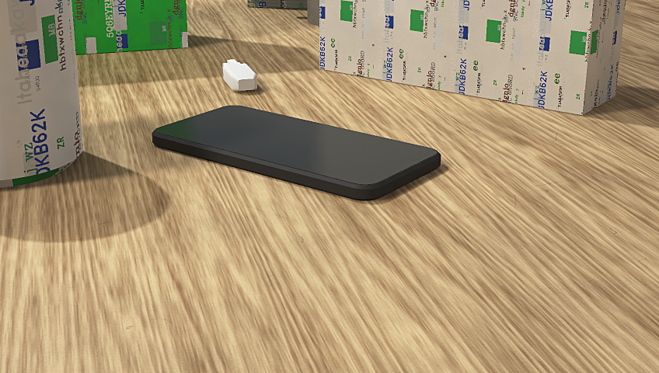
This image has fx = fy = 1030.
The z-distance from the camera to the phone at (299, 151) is 53.8 centimetres.
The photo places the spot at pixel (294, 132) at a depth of 56.8 centimetres.
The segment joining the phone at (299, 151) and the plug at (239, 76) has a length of 15.1 centimetres.
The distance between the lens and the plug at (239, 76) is 67.3 centimetres.
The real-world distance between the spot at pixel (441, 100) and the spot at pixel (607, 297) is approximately 28.3 centimetres.
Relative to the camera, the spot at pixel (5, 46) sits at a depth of 48.0 centimetres.
